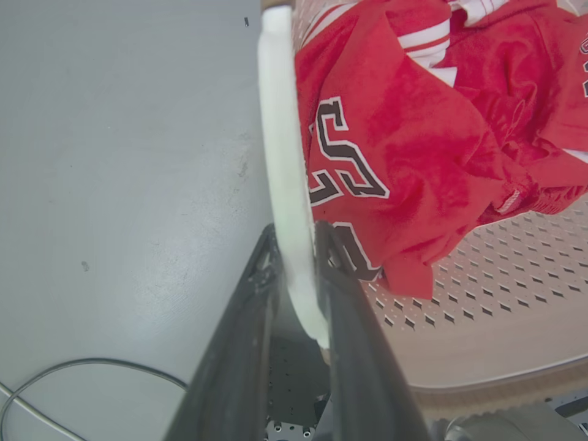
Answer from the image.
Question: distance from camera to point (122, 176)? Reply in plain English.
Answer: Around 38.9 cm.

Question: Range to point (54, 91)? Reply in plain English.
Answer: It's about 36.4 cm away.

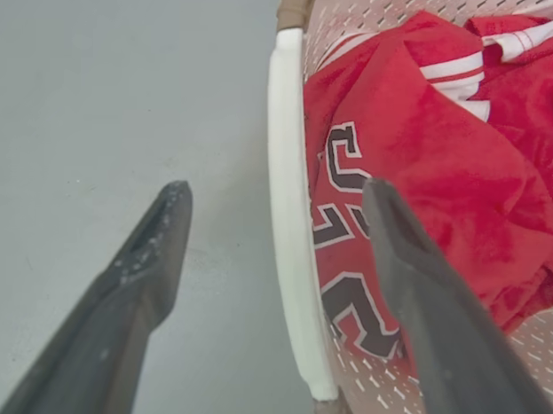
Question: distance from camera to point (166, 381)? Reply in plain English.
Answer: Around 31.5 cm.

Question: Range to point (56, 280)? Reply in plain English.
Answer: It's about 31.9 cm away.

